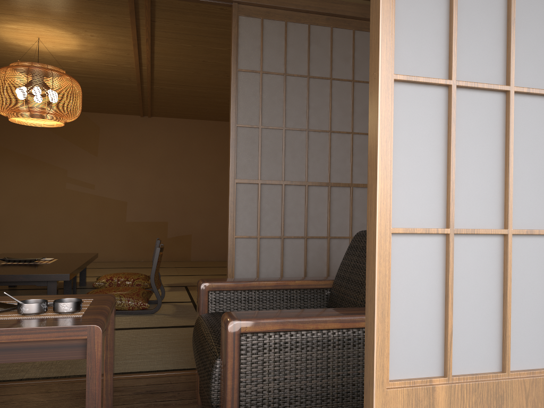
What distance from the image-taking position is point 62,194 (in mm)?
7768

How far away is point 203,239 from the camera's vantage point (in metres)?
8.34

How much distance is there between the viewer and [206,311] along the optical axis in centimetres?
202

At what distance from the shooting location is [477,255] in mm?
3557

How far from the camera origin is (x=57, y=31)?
4.38 metres

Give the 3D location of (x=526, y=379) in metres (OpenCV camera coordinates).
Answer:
(0.51, 0.33, 0.94)

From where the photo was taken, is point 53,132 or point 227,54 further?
point 53,132

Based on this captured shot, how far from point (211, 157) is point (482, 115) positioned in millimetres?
5537

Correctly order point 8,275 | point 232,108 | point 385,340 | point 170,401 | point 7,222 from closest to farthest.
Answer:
point 385,340
point 170,401
point 232,108
point 8,275
point 7,222

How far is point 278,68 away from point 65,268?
237cm

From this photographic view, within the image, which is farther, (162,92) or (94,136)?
(94,136)

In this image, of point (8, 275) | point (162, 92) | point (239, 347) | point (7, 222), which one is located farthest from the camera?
point (7, 222)

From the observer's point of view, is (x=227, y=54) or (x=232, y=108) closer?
(x=232, y=108)

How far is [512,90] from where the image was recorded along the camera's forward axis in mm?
941

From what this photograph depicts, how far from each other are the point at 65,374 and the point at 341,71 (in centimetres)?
289

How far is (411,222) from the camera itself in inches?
140

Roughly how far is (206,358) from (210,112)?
663cm

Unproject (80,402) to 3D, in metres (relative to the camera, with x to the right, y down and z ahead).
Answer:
(-0.82, 0.81, 2.03)

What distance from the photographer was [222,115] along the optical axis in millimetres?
7889

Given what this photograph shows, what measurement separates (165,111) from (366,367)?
7.37 m

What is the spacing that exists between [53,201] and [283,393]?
291 inches

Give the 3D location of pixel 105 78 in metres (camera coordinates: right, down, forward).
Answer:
(-2.09, -1.68, 5.90)

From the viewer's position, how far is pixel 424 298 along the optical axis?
3453mm
